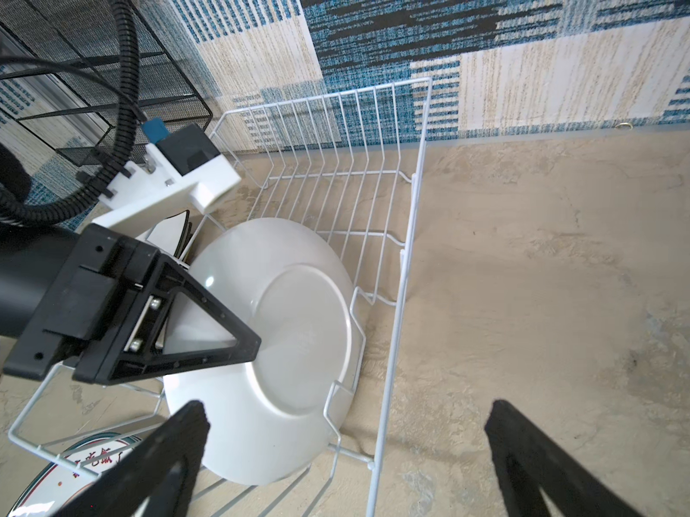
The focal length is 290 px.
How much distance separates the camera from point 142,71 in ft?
1.747

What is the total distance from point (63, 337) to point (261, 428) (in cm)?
12.7

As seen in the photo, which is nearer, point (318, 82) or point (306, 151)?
point (318, 82)

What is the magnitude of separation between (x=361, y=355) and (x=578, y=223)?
28.6 centimetres

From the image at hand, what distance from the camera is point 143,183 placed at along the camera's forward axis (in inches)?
6.90

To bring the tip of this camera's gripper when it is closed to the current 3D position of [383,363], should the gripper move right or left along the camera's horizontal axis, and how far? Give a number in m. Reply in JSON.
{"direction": "right", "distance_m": 0.041}

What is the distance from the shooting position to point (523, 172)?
1.277 feet

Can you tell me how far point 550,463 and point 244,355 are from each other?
0.167 m

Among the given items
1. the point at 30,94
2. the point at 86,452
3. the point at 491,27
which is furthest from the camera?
the point at 30,94

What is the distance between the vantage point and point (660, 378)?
9.54 inches

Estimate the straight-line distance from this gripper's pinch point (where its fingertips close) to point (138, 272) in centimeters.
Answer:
12.3

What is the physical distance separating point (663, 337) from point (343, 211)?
37.0 cm

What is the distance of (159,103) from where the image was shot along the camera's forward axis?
55.8 centimetres

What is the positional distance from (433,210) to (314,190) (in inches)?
7.72

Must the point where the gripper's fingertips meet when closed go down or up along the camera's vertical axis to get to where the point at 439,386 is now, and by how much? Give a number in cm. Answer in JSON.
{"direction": "down", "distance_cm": 6.8}

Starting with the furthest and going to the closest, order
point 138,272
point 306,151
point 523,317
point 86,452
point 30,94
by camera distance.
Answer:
1. point 30,94
2. point 306,151
3. point 86,452
4. point 523,317
5. point 138,272

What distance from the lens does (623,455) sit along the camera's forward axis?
226 millimetres

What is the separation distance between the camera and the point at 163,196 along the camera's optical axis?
0.173m

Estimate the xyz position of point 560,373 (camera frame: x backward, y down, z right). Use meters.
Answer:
(-0.264, 0.098, 0.196)

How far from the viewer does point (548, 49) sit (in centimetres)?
36.3

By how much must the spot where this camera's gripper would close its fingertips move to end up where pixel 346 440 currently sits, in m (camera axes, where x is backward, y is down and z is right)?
(-0.191, 0.117, 0.001)

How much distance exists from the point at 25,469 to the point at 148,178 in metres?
0.460

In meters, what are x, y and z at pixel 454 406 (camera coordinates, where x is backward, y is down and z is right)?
(-0.275, 0.130, 0.103)

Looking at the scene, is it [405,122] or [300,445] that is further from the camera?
[405,122]

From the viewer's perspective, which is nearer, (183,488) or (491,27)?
(183,488)

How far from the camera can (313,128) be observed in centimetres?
55.5

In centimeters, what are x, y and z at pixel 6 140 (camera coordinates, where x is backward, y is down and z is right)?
(-60.5, -22.9, -70.0)
